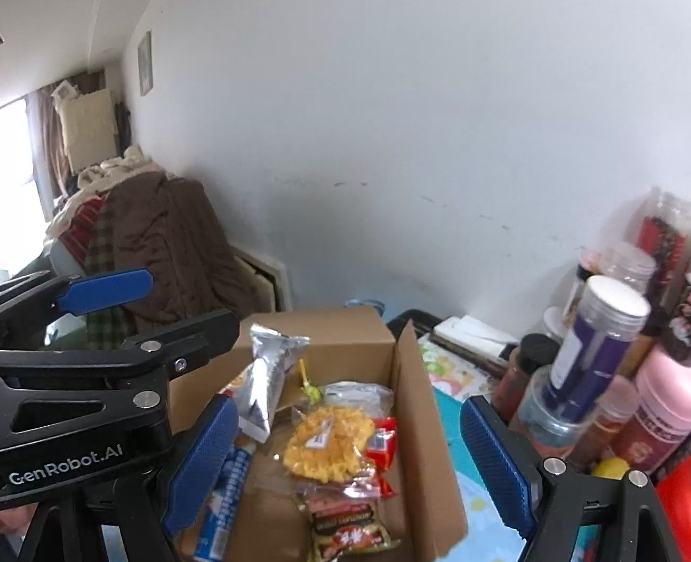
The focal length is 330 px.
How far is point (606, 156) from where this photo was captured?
0.878 feet

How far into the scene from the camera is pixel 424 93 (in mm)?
417

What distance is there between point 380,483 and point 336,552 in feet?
0.254

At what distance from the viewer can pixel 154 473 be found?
0.200ft

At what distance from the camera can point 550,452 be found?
0.231m

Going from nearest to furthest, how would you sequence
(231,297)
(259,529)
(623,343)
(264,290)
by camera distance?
(623,343) → (259,529) → (231,297) → (264,290)

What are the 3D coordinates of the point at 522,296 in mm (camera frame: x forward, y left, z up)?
(422, -257, -19)

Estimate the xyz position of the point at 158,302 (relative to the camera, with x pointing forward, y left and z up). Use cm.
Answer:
(68.3, 44.7, -4.3)

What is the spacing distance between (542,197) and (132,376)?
44.0cm

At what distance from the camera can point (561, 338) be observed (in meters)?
0.319

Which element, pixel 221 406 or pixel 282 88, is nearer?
pixel 221 406

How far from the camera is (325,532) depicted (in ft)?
0.683

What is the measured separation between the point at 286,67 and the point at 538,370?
72.0cm

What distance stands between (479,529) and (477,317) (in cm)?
33.6

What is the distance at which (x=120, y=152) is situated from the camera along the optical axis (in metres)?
2.117

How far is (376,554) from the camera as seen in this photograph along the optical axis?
8.14 inches

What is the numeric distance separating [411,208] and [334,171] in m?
0.188

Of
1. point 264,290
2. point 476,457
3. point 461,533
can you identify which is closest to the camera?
point 476,457

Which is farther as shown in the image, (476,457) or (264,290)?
(264,290)

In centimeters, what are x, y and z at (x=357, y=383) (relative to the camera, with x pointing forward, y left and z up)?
(35.5, -1.4, -11.5)

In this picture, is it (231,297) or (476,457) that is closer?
(476,457)

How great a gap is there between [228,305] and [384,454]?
0.685 meters

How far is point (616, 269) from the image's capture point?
21.8cm
